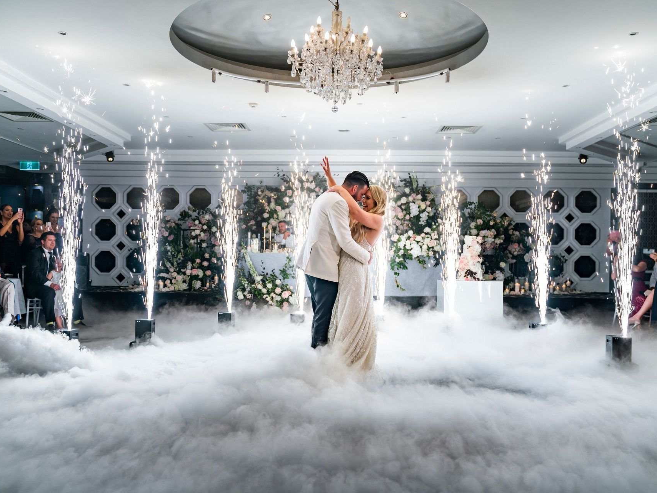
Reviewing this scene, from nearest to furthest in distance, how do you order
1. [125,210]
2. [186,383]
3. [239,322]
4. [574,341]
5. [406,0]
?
[186,383]
[406,0]
[574,341]
[239,322]
[125,210]

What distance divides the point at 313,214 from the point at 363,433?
144 centimetres

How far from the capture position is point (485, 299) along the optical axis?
6545 mm

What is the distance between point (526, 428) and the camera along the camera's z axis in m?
2.73

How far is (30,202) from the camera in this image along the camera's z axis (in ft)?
32.0

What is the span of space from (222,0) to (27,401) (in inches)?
123

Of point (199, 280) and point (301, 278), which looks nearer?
point (301, 278)

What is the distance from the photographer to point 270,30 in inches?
178

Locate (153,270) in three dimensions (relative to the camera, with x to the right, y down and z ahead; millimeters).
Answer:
(-1795, 248, 5199)

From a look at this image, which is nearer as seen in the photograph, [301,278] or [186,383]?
[186,383]

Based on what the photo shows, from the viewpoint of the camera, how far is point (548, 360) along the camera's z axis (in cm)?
434

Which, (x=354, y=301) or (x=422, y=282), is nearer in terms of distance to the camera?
(x=354, y=301)

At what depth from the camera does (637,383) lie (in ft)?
11.9

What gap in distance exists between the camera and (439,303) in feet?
23.2

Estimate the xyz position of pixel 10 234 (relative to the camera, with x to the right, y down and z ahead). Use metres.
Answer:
(-4.62, -0.17, 7.38)

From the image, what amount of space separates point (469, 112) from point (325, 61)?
303 cm

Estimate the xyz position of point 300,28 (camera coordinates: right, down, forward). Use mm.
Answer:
(-246, -1927, 4476)

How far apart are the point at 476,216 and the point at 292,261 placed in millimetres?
3315

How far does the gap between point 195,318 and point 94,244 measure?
4356 millimetres

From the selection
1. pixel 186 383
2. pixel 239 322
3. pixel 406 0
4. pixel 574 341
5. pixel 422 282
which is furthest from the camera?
pixel 422 282

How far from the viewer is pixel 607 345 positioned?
13.4 ft

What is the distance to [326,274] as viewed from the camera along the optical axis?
3328 mm

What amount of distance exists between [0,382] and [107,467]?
162 centimetres
